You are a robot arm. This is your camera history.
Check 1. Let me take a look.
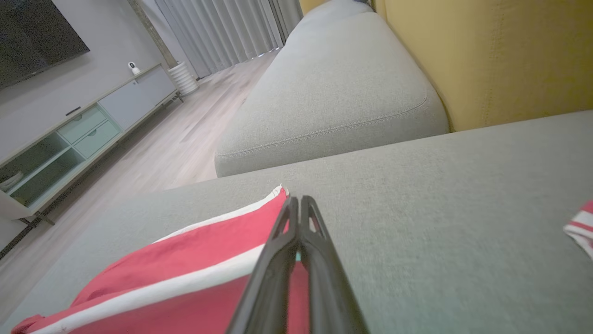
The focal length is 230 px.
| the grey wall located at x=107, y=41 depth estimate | 7.9 ft. |
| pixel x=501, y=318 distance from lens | 0.5 ft. |
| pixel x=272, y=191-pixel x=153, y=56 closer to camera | Pixel x=272, y=191. |
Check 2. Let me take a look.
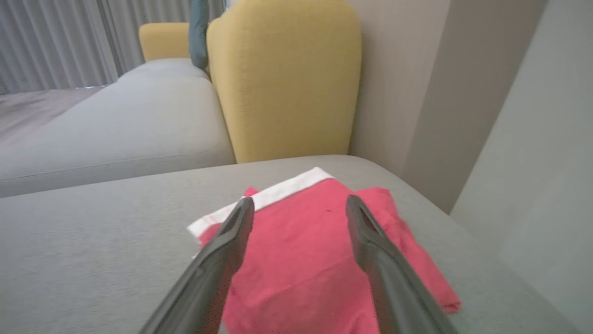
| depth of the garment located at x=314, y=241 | 0.6 ft. |
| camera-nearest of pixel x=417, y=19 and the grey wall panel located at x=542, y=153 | Pixel x=417, y=19. |
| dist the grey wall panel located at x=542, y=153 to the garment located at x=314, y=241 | 1.9 ft. |
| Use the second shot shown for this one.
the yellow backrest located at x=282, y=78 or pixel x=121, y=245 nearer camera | Pixel x=121, y=245. |
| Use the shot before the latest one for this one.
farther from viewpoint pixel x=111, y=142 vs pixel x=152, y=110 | Pixel x=152, y=110. |
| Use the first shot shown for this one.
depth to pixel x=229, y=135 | 2.0 ft. |
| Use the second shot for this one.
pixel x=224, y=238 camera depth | 0.3 ft. |
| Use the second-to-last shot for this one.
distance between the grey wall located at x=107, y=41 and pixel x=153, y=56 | 1.9 ft. |
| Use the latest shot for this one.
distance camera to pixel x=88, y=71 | 9.1 ft. |
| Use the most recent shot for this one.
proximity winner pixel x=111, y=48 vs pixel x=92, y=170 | Pixel x=92, y=170. |
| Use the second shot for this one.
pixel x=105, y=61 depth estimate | 9.1 ft. |
